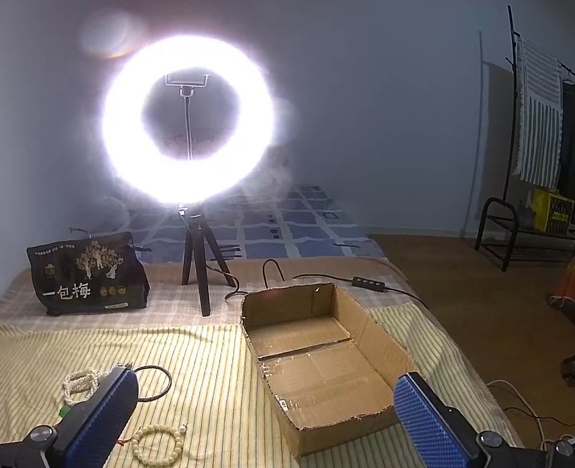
1. how much deeper in the frame is the spot at (301, 82) than the spot at (450, 282)
Report lengths in meters. Leave out the unit.
0.23
2. Say the depth of the spot at (277, 236). Report lengths in meters. Leave out the unit.
0.96
3. Which object, the spot at (436, 175) or the spot at (43, 269), has more distance to the camera?
spot at (436, 175)
4. Estimate depth: the spot at (372, 35). Report lengths in meters. Leave out the unit.
1.56
5. Estimate the distance that separates the spot at (436, 175) and the spot at (396, 460). Report lengths in meters. Leave out the unit.
1.98
6. Checking: how far is the spot at (396, 460) from my camera right now? Report lengths in meters. Leave out the unit.
0.26
7. Report the point-to-point distance between the spot at (372, 35) and the spot at (301, 82). Report lengths in meters. Leave out the unit.
0.56
